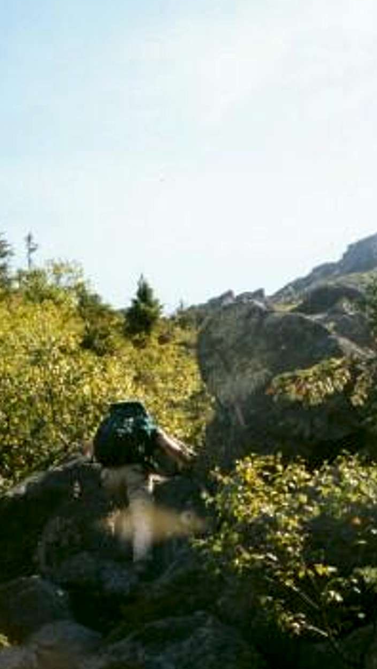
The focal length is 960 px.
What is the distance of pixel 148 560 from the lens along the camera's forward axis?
1690 cm

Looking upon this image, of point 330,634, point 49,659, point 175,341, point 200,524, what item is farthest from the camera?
point 175,341

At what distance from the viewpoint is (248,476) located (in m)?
11.6

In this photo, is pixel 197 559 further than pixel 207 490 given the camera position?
No

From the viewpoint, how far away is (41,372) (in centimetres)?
2905

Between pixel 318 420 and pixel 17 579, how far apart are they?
6236 millimetres

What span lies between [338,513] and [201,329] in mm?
13240

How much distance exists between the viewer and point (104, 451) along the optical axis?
1718 cm

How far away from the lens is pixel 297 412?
18392mm

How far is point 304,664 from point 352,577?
1328 mm

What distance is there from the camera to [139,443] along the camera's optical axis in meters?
17.2

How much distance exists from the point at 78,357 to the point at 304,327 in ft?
51.7

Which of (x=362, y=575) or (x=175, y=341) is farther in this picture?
(x=175, y=341)

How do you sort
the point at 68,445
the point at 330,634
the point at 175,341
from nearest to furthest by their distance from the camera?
the point at 330,634, the point at 68,445, the point at 175,341

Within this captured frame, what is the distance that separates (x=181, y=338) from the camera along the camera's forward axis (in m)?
55.8

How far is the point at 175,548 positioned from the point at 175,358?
31.0 m

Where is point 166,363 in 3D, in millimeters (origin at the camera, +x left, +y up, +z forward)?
(1023, -1376, 44464)

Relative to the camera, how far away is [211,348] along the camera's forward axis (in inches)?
919

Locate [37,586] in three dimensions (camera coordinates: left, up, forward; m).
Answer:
(2.55, -4.25, 15.95)

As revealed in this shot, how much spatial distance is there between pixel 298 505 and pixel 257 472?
759 millimetres

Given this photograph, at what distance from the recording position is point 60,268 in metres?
75.3

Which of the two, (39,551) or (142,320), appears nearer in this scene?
(39,551)

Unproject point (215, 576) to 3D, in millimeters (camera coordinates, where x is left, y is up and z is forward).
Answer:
(-388, -3516, 13677)
